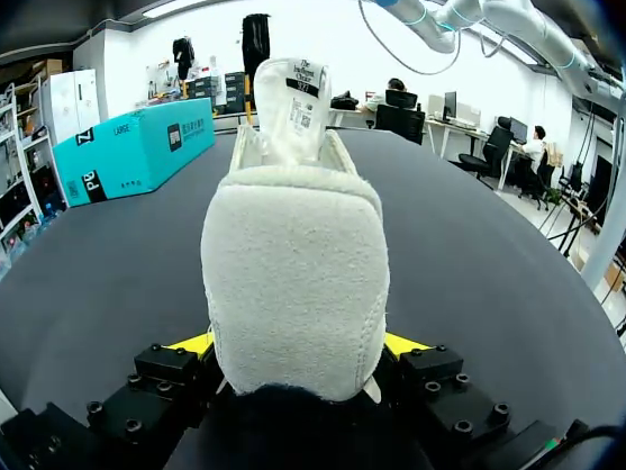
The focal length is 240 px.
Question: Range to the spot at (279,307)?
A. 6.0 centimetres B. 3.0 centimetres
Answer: A

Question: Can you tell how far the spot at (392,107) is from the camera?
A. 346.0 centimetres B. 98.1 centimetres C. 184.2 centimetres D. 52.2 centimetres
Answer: C

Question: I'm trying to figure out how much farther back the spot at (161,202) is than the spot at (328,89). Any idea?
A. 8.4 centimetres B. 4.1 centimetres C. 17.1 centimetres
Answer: C

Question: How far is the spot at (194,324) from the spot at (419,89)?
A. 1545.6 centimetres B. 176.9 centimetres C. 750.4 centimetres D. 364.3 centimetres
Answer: D

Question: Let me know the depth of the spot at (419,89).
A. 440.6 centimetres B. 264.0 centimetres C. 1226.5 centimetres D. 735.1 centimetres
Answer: B

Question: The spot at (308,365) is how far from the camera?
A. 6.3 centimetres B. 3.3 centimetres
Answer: A

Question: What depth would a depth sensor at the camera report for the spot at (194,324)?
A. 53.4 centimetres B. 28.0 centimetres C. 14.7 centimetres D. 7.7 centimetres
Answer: C

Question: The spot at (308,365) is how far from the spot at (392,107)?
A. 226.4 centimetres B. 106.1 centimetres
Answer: A

